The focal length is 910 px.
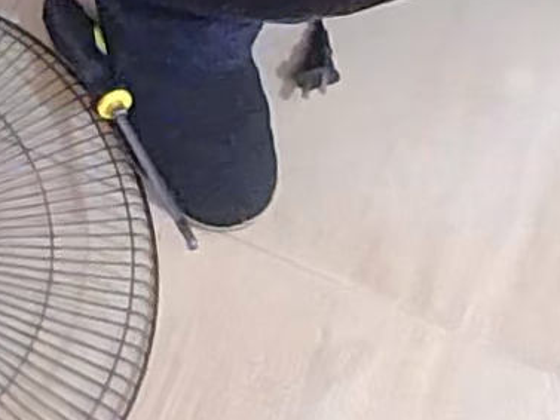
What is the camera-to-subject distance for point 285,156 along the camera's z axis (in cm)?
65.0

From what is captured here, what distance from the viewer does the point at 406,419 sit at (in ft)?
2.097

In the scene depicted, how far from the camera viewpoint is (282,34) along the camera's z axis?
0.657m

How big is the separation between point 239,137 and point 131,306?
12.9 centimetres

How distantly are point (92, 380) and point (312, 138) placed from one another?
0.229 metres

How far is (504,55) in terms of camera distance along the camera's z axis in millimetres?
682

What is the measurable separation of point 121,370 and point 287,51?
252 millimetres

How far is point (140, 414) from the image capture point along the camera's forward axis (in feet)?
1.918

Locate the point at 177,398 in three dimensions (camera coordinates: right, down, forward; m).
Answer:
(-0.066, 0.122, 0.599)

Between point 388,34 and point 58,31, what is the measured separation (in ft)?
0.747

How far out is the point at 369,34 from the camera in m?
0.666

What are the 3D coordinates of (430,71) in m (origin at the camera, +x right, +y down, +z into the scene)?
(0.097, -0.095, 0.674)

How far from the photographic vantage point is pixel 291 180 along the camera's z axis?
0.649m

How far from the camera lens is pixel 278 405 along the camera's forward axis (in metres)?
0.619

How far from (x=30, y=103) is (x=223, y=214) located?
0.143 metres

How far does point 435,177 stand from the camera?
0.669 metres

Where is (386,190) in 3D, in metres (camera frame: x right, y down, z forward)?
(0.068, -0.013, 0.663)
